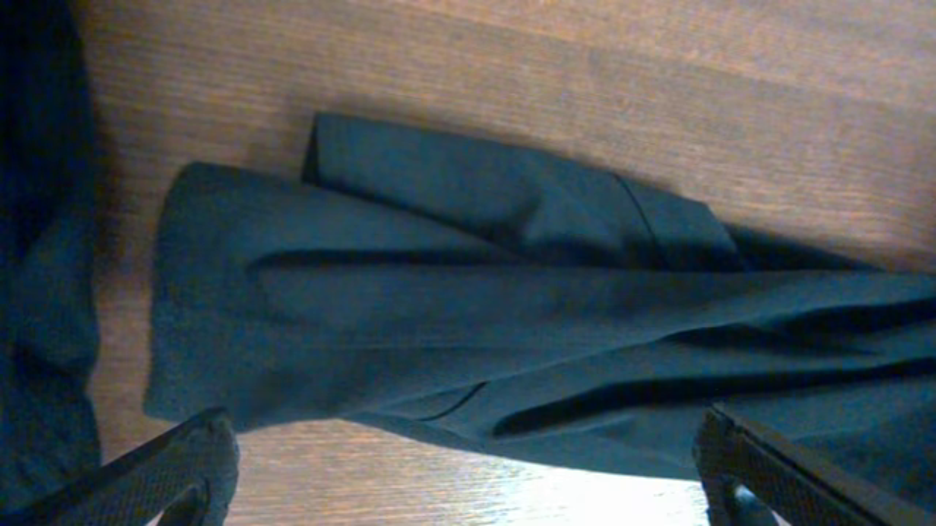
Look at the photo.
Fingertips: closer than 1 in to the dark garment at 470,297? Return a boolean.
false

